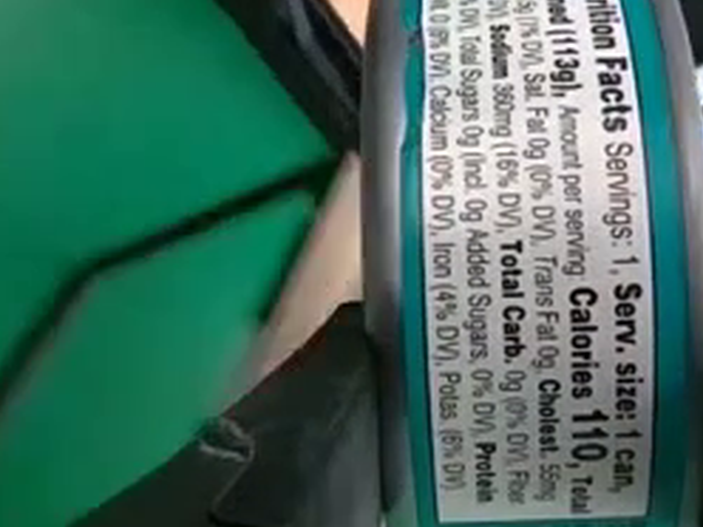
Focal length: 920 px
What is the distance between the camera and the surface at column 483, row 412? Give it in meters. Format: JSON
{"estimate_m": 0.089}

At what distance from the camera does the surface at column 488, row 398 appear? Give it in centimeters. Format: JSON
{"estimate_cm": 8.8}

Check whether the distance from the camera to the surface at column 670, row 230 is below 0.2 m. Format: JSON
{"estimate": true}

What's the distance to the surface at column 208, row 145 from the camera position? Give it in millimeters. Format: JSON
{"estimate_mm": 490}

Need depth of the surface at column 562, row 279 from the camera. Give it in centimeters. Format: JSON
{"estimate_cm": 8.5}

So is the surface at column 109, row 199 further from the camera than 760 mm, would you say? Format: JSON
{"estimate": false}

